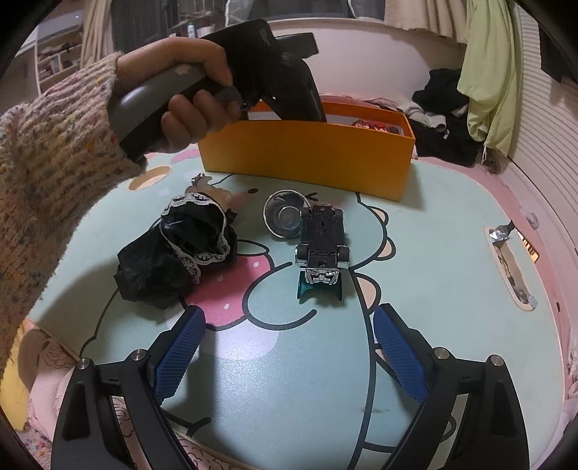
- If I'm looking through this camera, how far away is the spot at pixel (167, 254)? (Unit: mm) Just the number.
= 117
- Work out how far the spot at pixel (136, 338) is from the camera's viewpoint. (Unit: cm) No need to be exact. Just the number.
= 11
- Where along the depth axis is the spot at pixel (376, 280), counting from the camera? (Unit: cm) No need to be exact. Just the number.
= 13
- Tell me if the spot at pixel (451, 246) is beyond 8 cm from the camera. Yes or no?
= yes
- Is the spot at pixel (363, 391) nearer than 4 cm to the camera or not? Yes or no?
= no
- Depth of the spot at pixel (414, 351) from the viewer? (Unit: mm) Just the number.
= 67
